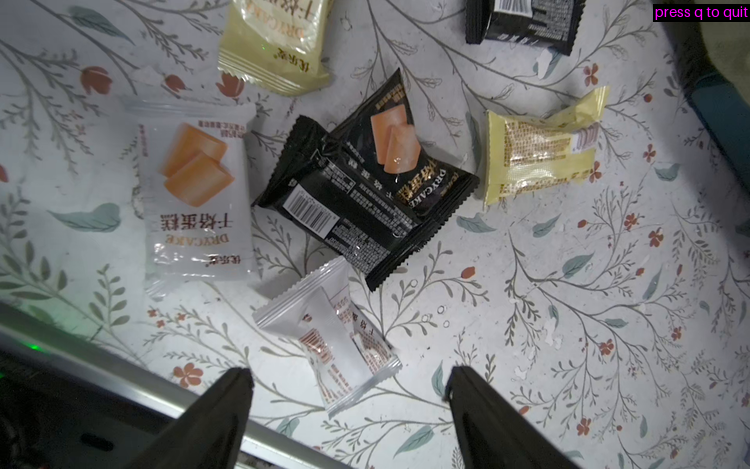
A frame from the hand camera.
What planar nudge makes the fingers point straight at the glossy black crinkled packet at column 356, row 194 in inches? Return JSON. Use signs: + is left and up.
{"left_in": 0.0, "up_in": 1.7}
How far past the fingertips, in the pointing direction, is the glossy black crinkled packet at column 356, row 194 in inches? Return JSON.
{"estimate_in": 2.7}
